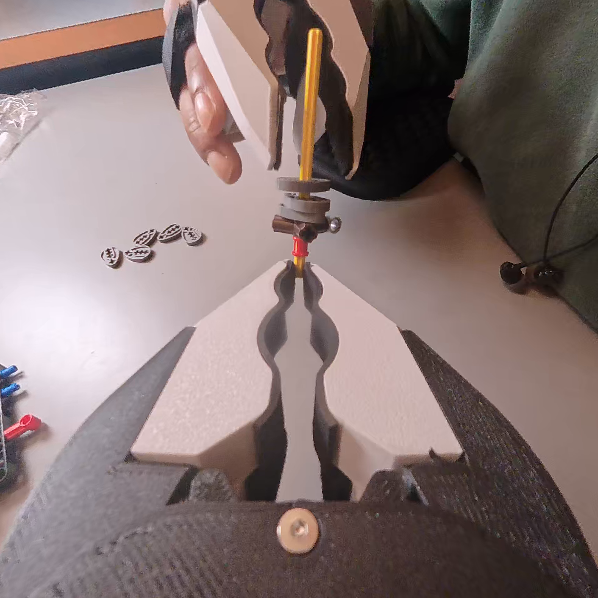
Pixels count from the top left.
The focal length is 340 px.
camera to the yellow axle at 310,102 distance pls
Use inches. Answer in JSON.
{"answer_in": 4.7}
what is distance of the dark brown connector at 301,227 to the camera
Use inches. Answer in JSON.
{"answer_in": 5.1}
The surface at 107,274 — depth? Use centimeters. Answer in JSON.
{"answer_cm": 27.9}
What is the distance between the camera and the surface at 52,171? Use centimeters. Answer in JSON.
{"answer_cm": 38.3}
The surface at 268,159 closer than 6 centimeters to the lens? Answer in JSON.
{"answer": false}
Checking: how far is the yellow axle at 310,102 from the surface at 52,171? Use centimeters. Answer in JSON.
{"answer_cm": 39.1}
